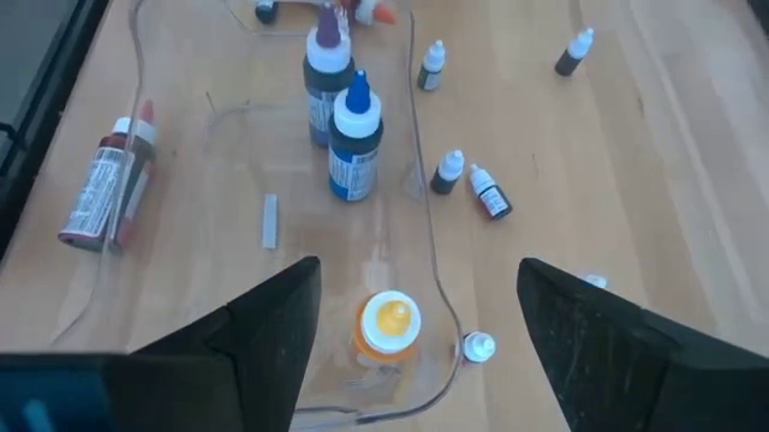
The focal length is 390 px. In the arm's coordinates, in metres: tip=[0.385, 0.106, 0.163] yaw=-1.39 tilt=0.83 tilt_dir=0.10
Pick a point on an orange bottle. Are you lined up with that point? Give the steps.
Orange bottle: pixel (388, 327)
Where the gripper would land, going straight down: (394, 330)
Offset right in the image: about -0.003 m
Offset up in the image: about 0.002 m
Image right, in the arm's axes = (cos(yaw), sin(yaw)) = (cos(-1.39), sin(-1.39)) = (0.180, -0.984)
Image up, in the arm's axes = (-sin(yaw), cos(yaw)) = (0.984, 0.180)
Move = offset right * image right + offset up * image up = -0.003 * (0.180, -0.984) + 0.002 * (0.984, 0.180) = (0.001, 0.003) m
Goal = tip + move = (0.385, 0.106) + (0.001, 0.003) = (0.386, 0.109) m
Distance to move = sqrt(0.001^2 + 0.003^2) = 0.003 m
Lined up (within 0.02 m)? 0.003 < 0.02, so yes
